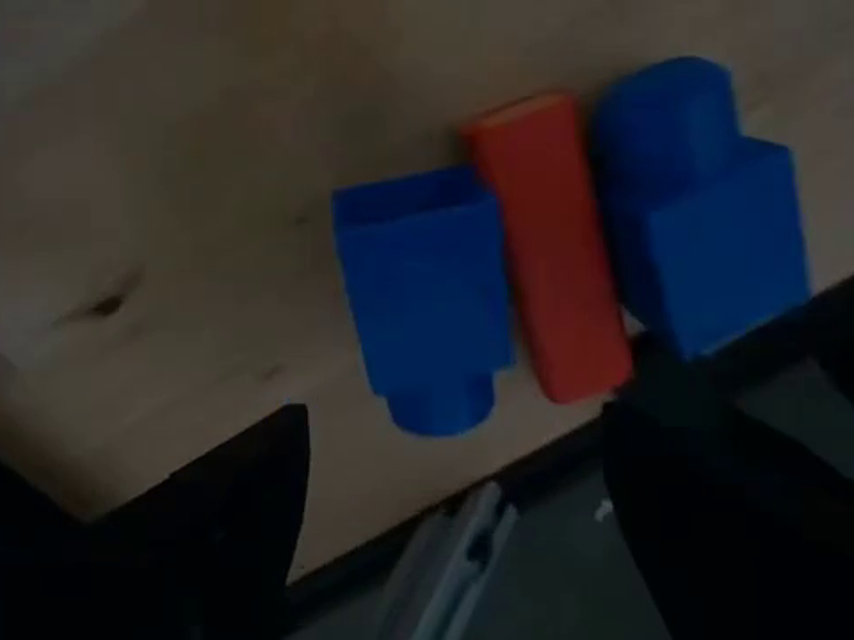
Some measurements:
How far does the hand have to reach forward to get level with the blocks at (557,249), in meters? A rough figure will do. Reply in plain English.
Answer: To be level with the blocks at (557,249), the gripper must still advance 0.04 meters.
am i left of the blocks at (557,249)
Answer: yes
